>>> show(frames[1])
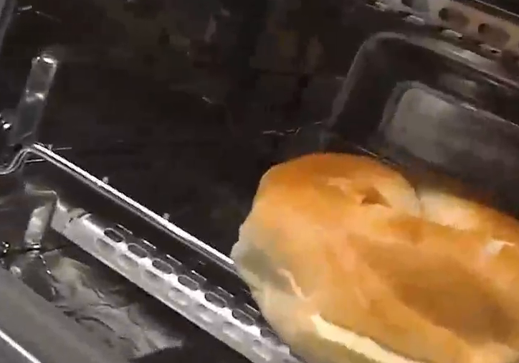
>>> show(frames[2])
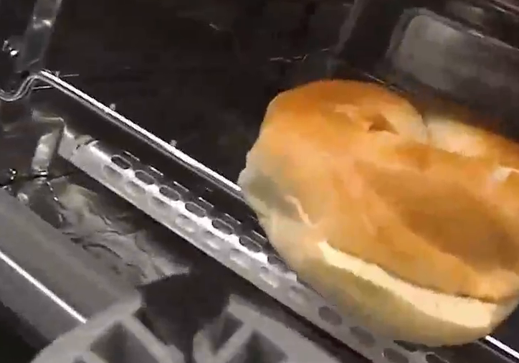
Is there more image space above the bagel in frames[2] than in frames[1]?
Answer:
no
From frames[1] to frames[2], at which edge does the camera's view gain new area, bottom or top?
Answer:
bottom
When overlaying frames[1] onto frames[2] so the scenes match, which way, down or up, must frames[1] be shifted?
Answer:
up
